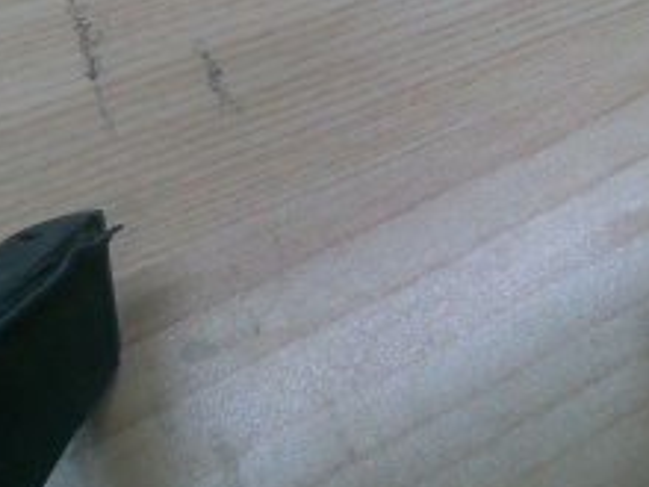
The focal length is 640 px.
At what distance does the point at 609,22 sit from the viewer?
12.4 centimetres

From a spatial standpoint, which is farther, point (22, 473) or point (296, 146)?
point (296, 146)

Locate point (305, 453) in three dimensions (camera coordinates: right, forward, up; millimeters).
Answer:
(-3, 94, -30)

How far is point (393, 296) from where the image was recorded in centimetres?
10.3

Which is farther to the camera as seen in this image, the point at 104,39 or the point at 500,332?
the point at 104,39

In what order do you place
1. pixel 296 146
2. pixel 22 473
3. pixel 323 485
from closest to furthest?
1. pixel 22 473
2. pixel 323 485
3. pixel 296 146

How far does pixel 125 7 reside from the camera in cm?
12.8

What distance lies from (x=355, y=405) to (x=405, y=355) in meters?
0.01

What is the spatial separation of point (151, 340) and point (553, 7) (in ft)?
0.33

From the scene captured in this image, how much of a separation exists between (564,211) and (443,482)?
0.05m

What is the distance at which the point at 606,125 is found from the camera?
114 millimetres

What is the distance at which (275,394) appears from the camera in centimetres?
9.8

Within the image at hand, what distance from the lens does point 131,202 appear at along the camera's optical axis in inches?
4.38

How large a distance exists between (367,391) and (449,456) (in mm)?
15

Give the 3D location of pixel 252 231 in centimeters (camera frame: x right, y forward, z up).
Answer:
(-1.2, 10.8, 0.2)

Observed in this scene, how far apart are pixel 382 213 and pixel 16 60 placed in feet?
0.26

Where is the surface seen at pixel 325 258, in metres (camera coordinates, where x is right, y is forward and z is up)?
(0.000, 0.106, -0.002)

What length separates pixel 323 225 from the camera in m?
0.11

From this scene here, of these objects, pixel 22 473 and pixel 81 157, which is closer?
pixel 22 473

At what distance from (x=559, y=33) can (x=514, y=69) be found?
0.01 metres

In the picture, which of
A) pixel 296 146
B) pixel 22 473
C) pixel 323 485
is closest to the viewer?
pixel 22 473

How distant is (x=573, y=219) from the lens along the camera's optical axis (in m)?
0.11

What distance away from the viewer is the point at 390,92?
11.9 cm
